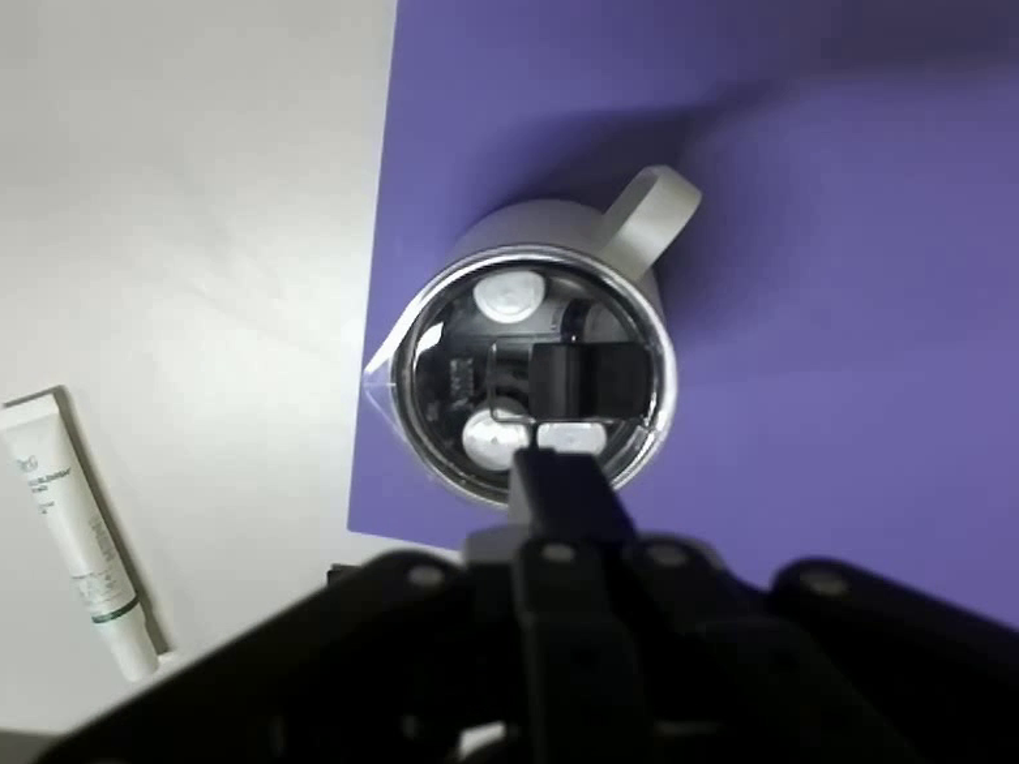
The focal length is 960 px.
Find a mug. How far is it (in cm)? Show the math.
Pixel: (523, 359)
Edges: (402, 315), (670, 346)
Size in pixels = √((670 - 402)² + (346 - 315)²) = 270 px
Physical size ≈ 7.9 cm
Distance = focal length × physical size / size in pixels = 960 × 7.9 / 270 = 28.1 cm
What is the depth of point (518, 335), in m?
0.290
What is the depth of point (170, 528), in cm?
44.8
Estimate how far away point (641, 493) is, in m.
0.395
